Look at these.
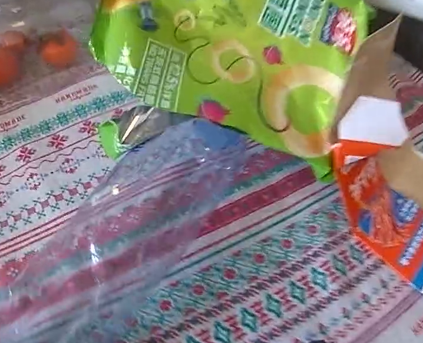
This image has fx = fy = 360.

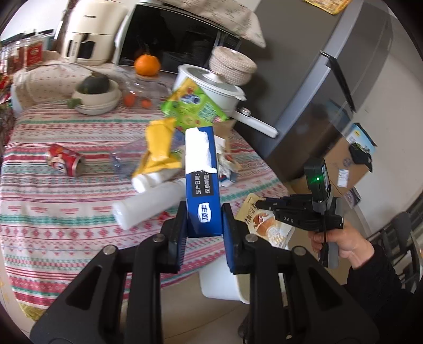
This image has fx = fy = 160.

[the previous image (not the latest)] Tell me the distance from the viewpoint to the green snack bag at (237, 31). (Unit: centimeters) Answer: ~20.9 cm
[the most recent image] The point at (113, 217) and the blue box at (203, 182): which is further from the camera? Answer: the point at (113, 217)
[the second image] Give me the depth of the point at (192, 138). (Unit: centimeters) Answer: ~13.0 cm
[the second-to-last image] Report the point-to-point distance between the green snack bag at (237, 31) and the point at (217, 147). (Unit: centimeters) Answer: ~9.1 cm
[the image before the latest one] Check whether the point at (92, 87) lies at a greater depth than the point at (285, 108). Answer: yes
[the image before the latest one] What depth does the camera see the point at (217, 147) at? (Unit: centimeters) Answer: ~27.0 cm
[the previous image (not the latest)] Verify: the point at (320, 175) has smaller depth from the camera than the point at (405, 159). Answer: yes
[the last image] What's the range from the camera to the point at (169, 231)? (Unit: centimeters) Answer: ~8.6 cm
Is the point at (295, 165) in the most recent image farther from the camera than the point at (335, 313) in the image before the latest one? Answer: yes
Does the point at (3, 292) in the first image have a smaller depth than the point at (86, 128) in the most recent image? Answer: yes
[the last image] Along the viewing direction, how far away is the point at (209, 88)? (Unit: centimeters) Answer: ~40.3 cm
